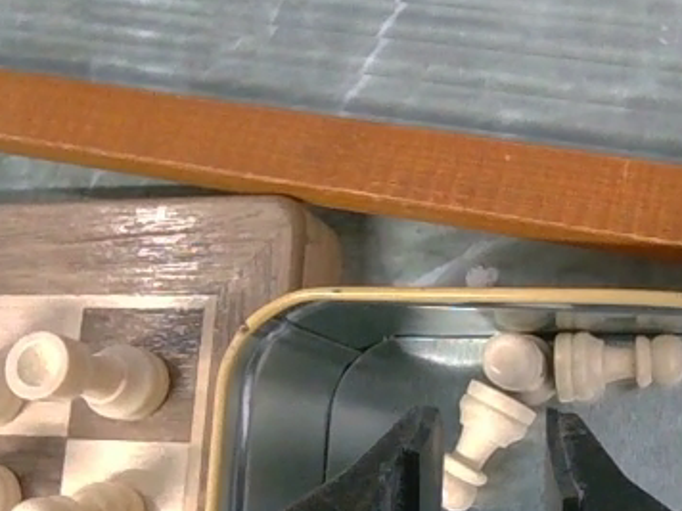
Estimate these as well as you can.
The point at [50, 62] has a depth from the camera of 10 inches.
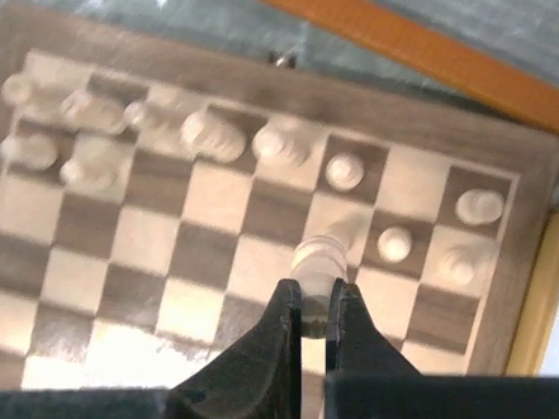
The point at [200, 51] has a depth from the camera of 11 inches.
